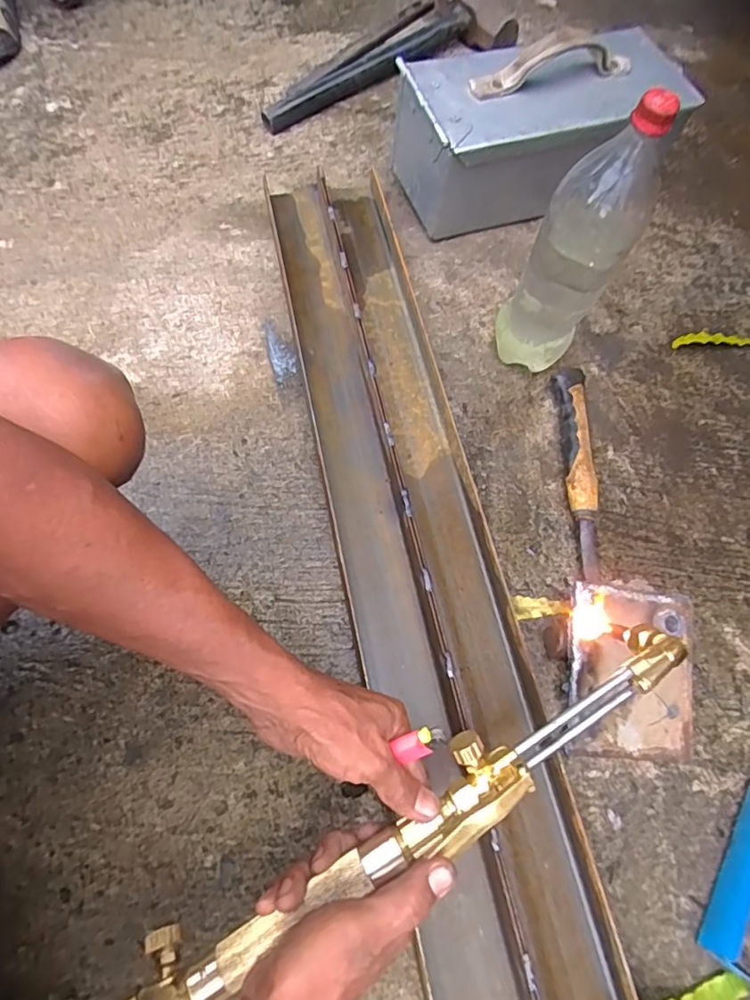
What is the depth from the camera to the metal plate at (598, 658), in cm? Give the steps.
Opposite edges: (632, 583), (632, 760)
Physical span parallel to the image plane ~ 16.6 cm
Span in the image = 760 - 583 = 177 px
Focal length ~ 550 px
Distance = focal length * physical span / span in the image = 550 * 16.6 / 177 = 51.6 cm
